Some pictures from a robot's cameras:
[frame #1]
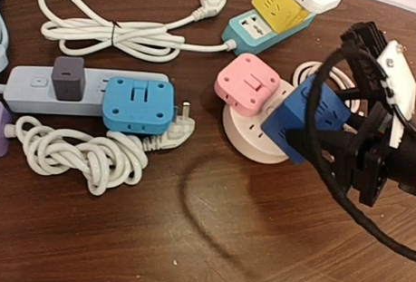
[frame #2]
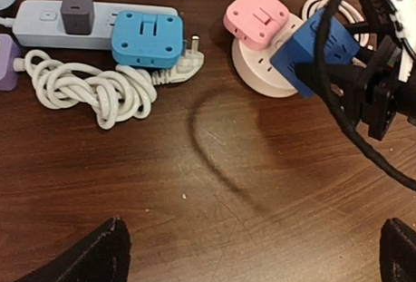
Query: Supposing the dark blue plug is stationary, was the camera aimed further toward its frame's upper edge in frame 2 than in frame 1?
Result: No
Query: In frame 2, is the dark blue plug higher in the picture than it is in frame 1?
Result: Yes
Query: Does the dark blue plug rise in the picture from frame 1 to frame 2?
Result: Yes
